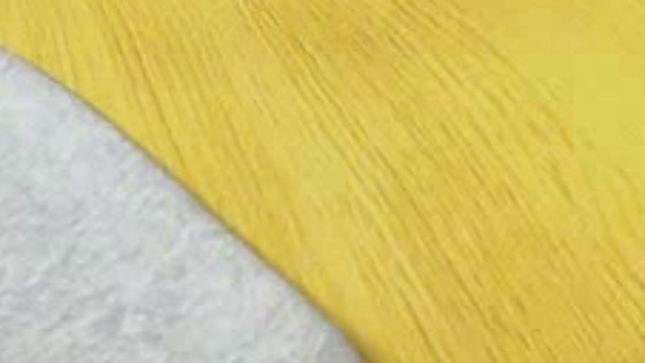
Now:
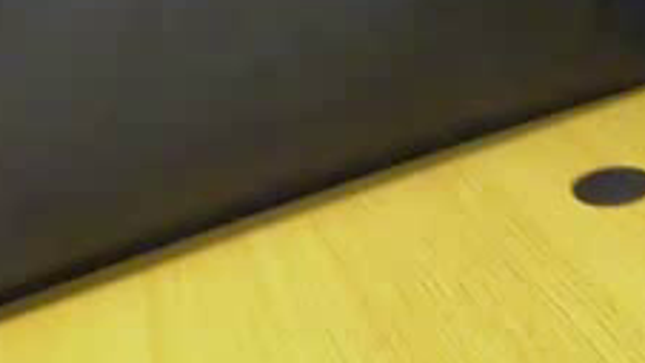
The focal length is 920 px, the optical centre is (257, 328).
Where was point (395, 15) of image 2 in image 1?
out of view
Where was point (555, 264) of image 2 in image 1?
out of view
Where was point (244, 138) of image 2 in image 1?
out of view
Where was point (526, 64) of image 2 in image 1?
out of view
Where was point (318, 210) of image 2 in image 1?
out of view
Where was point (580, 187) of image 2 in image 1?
out of view
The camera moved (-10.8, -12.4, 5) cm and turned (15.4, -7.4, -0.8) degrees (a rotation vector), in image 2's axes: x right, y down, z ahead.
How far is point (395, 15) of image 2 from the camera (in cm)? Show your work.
Same point in image 1: out of view, so can't triangulate
Estimated depth ≈ 60.5 cm
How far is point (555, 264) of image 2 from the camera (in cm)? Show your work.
Same point in image 1: out of view, so can't triangulate
Estimated depth ≈ 50.5 cm
